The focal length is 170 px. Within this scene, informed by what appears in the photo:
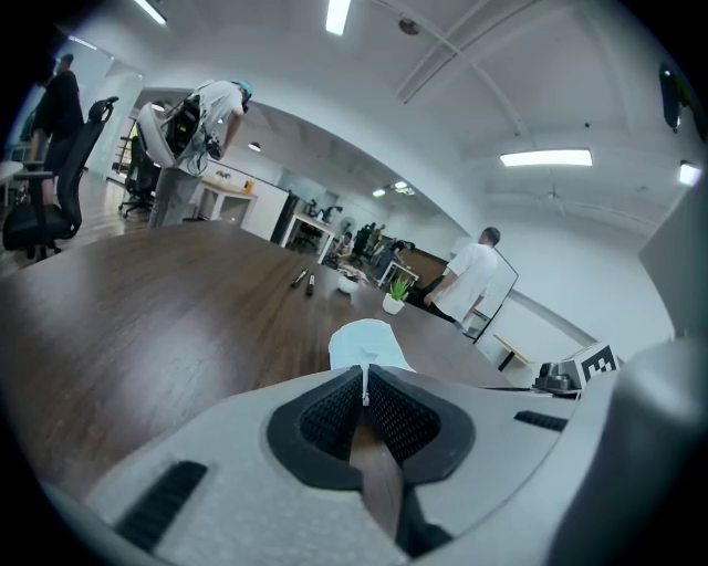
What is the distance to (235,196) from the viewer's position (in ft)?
4.96

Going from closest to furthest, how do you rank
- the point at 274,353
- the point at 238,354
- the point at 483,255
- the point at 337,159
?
1. the point at 238,354
2. the point at 274,353
3. the point at 483,255
4. the point at 337,159

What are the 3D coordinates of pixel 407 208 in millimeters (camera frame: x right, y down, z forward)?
(1529, -2472, 5132)

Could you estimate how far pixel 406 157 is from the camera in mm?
2388

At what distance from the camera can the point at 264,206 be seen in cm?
221.2

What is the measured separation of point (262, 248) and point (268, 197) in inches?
92.43

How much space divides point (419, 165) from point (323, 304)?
3.18 m

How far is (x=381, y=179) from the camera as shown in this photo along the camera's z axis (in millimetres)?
4716

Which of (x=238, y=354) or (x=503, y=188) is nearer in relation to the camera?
(x=238, y=354)

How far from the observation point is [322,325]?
298mm

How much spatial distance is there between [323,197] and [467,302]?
5108mm

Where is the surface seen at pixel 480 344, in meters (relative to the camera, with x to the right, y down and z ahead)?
(2.093, 1.074, 2.476)

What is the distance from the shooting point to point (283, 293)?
32.4 cm

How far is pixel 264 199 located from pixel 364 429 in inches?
113.41

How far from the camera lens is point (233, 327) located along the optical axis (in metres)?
0.19

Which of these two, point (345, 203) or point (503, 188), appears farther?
point (345, 203)

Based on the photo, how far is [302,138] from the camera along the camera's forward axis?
3854 millimetres

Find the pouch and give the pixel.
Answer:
(365, 343)
